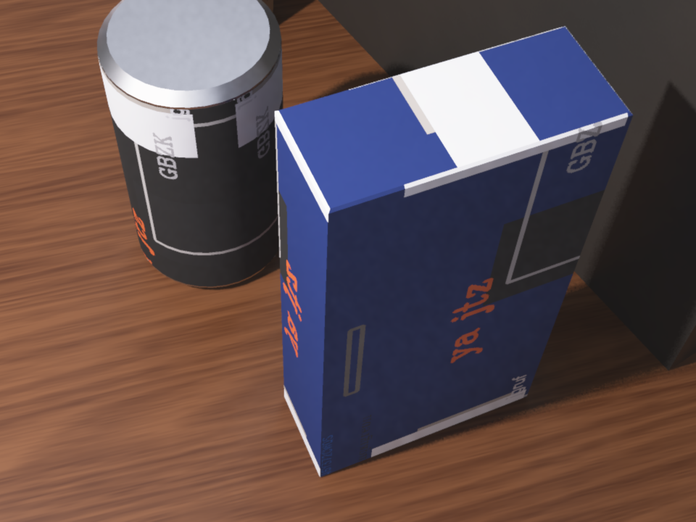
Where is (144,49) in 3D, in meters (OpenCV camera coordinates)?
(-0.072, -0.074, 0.374)

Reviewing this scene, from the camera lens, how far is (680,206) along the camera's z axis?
1.282ft

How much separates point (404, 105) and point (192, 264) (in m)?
0.176

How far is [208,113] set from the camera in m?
0.368

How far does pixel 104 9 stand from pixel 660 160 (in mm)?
311

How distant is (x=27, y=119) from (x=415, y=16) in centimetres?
19.3

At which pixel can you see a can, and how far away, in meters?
[197,132], 0.375 meters

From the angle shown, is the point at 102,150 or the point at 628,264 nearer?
the point at 628,264

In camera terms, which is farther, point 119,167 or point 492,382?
point 119,167

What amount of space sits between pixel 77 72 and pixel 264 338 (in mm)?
182

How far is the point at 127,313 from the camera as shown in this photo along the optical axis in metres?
0.454

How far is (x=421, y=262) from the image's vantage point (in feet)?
1.028

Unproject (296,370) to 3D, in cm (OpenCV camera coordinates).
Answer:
(-1.9, 4.0, 38.9)

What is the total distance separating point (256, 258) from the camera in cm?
45.4

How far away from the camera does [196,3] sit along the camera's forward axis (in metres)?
0.388

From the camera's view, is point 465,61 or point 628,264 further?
point 628,264

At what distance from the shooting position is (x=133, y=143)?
15.39 inches

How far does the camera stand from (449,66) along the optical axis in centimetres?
30.3
